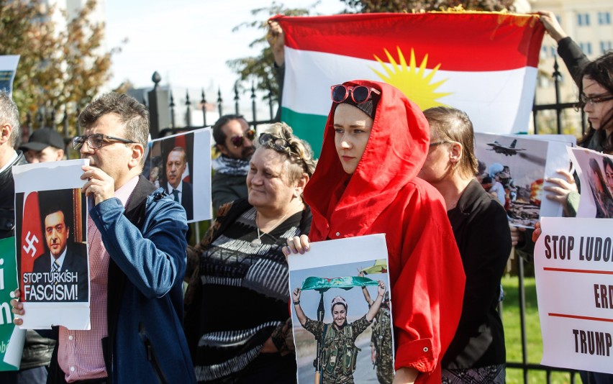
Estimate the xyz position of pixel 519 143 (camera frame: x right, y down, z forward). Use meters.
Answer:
(1.13, -0.26, 3.84)

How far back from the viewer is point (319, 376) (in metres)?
2.58

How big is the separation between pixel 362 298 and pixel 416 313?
0.20 m

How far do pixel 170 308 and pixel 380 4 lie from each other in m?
5.21

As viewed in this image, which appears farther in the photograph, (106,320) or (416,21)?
(416,21)

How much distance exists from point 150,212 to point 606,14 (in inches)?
3075

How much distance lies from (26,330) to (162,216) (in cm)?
116

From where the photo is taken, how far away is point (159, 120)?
6.35 m

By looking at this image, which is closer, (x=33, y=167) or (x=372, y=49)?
(x=33, y=167)

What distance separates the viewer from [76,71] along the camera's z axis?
12.6 meters

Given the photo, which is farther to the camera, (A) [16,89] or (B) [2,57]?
(A) [16,89]

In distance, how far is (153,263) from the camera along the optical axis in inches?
109

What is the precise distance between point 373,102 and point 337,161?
399mm

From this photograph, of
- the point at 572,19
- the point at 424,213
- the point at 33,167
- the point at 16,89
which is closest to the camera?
the point at 424,213

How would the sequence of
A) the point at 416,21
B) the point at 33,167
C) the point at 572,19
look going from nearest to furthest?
the point at 33,167
the point at 416,21
the point at 572,19

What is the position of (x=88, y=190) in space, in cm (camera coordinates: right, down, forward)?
(-85, -1, 283)

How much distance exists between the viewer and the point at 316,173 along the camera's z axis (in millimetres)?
2988

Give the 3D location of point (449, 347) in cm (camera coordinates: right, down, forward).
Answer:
(61, 66, 307)

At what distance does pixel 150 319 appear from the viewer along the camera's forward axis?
293 centimetres

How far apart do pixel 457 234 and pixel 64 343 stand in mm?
1747

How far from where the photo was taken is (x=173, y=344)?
294 cm

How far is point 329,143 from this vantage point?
9.85 feet

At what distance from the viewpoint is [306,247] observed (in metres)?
2.65
